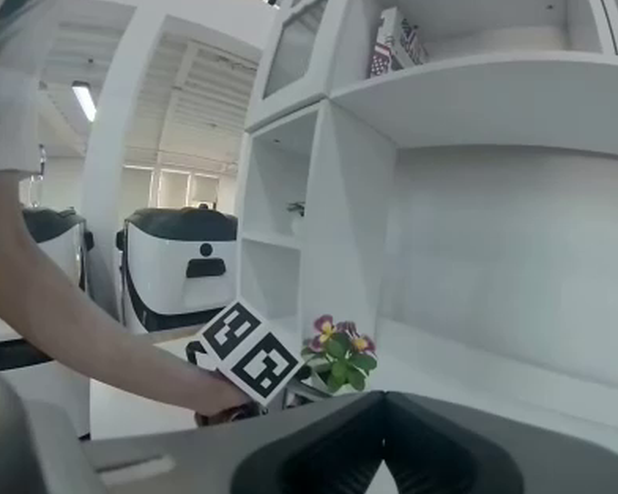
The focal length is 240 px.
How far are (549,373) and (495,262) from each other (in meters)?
0.251

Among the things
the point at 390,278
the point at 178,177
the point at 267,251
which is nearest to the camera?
the point at 390,278

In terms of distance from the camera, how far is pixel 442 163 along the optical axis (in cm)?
49.3

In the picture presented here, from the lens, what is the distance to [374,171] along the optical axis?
1.596 ft

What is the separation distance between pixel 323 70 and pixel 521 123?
0.346 metres

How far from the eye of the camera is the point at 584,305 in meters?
0.231

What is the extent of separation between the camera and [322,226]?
42.4 cm

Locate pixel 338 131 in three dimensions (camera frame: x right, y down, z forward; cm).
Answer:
(4.3, -20.7, 41.5)

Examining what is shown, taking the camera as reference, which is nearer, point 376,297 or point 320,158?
point 320,158

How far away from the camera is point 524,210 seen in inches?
13.41

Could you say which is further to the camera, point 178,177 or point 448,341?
point 178,177

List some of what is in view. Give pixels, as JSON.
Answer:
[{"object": "flowers", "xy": [339, 349]}]

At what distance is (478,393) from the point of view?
338 mm

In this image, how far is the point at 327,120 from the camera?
397 mm

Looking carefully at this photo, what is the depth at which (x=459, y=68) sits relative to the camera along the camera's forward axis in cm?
21.9

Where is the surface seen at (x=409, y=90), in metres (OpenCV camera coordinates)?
(0.131, -0.237, 0.304)

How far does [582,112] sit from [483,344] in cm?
47.0

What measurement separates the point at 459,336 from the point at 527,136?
1.447ft
